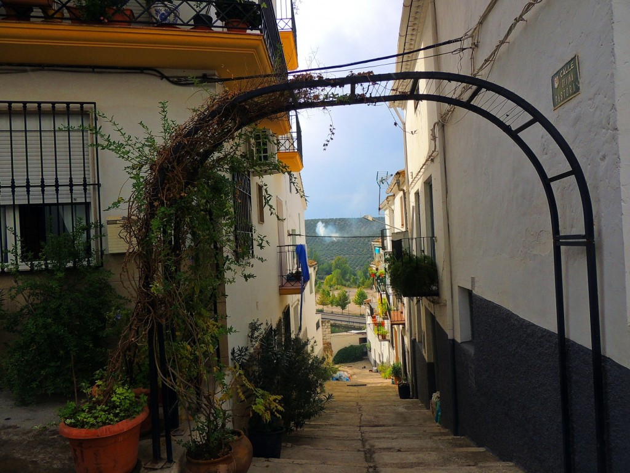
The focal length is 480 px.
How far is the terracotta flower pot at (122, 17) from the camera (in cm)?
519.5
